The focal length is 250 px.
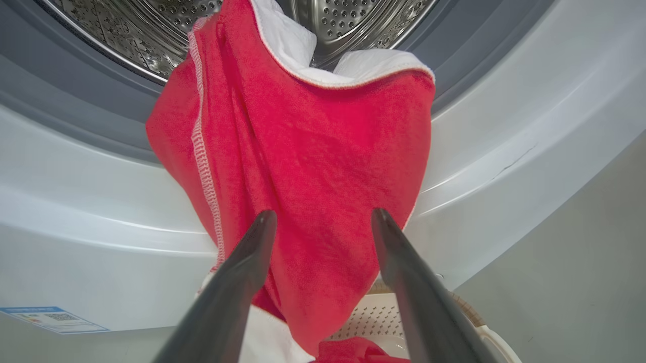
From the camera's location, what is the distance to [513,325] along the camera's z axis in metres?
0.396

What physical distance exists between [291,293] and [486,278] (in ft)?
1.479

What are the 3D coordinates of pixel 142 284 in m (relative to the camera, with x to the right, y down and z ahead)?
(-0.173, 0.104, 0.232)

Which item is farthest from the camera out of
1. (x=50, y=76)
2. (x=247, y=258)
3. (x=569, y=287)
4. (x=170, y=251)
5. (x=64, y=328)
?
(x=569, y=287)

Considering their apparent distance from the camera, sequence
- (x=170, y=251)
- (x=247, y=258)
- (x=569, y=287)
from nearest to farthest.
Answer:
1. (x=247, y=258)
2. (x=170, y=251)
3. (x=569, y=287)

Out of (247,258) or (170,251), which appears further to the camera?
(170,251)

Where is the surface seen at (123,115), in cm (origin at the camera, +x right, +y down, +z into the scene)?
(-12.1, -3.7, 14.7)

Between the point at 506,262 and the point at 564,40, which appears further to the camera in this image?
the point at 506,262

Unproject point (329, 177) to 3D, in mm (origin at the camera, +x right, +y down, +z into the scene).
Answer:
(4, 1, 143)

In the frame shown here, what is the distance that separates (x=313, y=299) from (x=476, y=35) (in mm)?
183

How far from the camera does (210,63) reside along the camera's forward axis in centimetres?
14.1

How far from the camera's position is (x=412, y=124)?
0.130m

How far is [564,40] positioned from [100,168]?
0.935 ft

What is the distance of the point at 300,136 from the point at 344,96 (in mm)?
33

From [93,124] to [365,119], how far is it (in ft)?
0.501

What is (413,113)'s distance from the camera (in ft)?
0.423

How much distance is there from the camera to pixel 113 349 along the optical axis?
0.338 meters

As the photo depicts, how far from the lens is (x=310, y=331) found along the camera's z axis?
0.558ft

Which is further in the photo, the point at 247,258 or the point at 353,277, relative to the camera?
the point at 353,277

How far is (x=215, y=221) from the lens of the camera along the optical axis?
0.140 meters

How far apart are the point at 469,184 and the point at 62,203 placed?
0.298m

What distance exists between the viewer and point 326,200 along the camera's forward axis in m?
0.147

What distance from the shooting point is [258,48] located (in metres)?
0.139
